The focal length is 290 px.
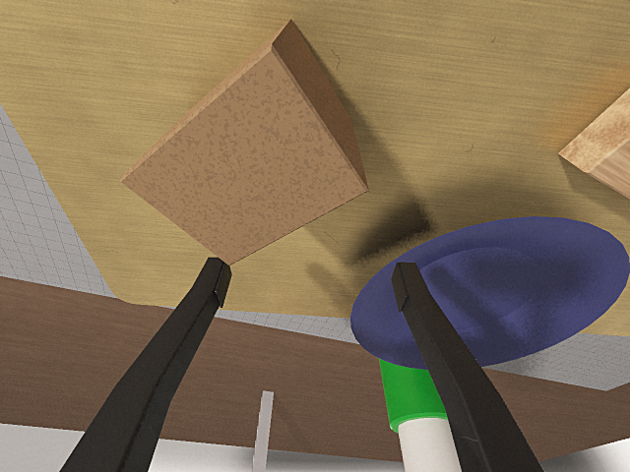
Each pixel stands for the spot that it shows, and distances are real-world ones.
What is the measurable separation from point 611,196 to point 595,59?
84mm

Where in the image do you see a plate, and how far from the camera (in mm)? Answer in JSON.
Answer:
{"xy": [500, 288], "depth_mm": 209}

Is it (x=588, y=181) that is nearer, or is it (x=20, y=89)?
(x=20, y=89)

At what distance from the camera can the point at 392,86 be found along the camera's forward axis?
0.124 m

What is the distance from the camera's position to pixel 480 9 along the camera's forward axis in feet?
0.350

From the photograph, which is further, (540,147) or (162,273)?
(162,273)

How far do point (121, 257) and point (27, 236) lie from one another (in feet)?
0.185

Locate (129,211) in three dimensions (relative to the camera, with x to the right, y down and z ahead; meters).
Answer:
(-0.110, -0.014, 0.171)

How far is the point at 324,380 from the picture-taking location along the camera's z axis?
2290 millimetres

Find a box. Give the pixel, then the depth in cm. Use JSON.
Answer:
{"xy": [255, 153], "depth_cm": 7.9}

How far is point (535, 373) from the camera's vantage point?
31.2 centimetres

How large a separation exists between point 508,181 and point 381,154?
72mm

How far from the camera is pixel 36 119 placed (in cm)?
13.5

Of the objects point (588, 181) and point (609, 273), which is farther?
point (609, 273)

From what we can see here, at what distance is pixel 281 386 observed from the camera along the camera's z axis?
7.835 feet

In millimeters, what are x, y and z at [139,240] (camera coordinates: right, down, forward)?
(-114, 3, 186)

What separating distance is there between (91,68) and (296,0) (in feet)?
0.297

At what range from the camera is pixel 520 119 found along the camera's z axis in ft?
0.437

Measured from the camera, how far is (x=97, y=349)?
1986 mm
